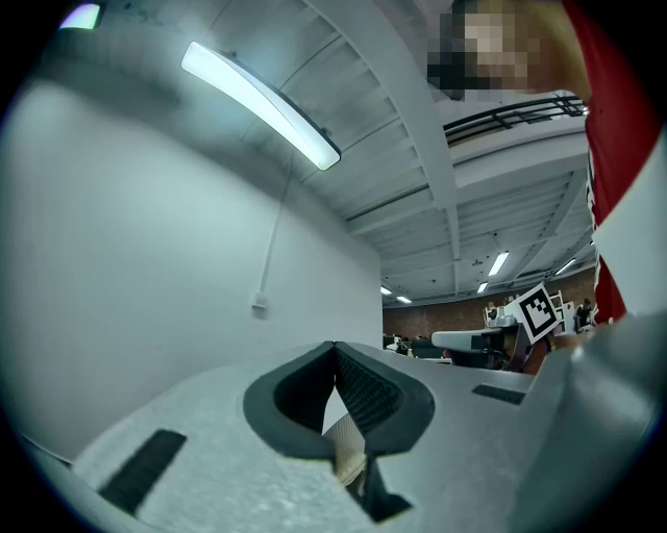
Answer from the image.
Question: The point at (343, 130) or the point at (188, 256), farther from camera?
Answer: point at (343, 130)

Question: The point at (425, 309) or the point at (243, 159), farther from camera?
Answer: point at (425, 309)

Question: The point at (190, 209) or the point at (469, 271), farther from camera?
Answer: point at (469, 271)

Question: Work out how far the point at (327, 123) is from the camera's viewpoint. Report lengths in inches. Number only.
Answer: 39.9

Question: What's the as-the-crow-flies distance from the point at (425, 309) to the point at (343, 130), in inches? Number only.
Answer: 230.9

